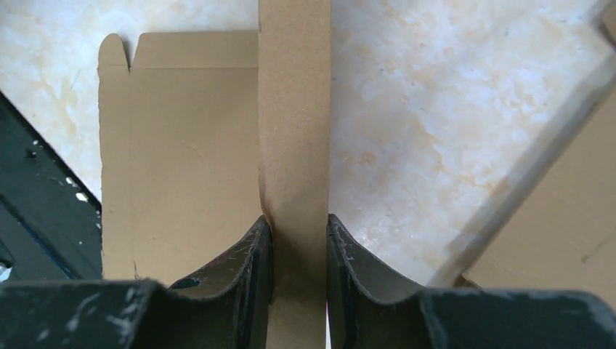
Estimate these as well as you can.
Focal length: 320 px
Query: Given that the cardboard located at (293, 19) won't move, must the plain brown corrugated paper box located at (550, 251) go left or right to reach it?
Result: left
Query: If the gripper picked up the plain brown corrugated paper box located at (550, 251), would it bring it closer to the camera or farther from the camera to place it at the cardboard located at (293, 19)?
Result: closer
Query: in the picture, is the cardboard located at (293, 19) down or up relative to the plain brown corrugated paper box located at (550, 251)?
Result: up
